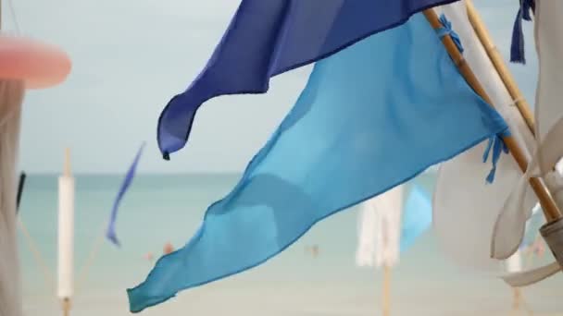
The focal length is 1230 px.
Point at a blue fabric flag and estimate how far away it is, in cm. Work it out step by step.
Location: (333, 154)
Endpoints: (131, 309), (453, 66)
Size in pixels = sqrt((453 - 131)**2 + (309 - 66)**2) = 403 px
Real size ~ 57.4 cm
Depth = focal length * real size / size in pixels = 1230 * 57.4 / 403 = 175.2 cm
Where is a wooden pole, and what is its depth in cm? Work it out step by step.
Location: (509, 141)
Endpoints: (428, 10), (557, 219)
Size in pixels = sqrt((557 - 428)**2 + (219 - 10)**2) = 246 px
Real size ~ 33.4 cm
Depth = focal length * real size / size in pixels = 1230 * 33.4 / 246 = 167.0 cm
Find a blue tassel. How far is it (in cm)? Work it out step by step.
Location: (496, 152)
Endpoints: (487, 182), (506, 129)
Size in pixels = sqrt((506 - 487)**2 + (182 - 129)**2) = 56 px
Real size ~ 7.8 cm
Depth = focal length * real size / size in pixels = 1230 * 7.8 / 56 = 171.3 cm
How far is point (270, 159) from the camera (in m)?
1.770
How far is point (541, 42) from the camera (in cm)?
146.9
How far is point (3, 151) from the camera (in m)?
2.148
